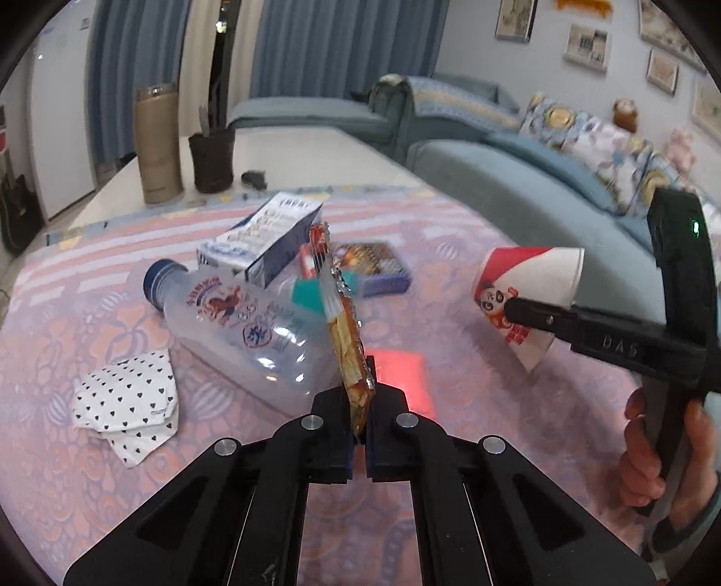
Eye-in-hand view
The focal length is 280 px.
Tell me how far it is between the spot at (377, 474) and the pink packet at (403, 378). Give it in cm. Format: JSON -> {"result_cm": 9.1}
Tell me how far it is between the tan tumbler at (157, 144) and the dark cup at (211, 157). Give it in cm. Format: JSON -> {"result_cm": 8.9}
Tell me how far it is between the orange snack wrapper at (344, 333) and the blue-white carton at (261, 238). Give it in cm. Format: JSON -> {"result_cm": 16.1}
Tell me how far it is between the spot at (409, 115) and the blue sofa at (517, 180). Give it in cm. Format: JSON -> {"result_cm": 53.4}
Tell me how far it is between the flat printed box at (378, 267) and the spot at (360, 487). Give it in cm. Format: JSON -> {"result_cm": 17.4}
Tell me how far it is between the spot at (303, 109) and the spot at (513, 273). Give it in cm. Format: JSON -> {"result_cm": 124.5}
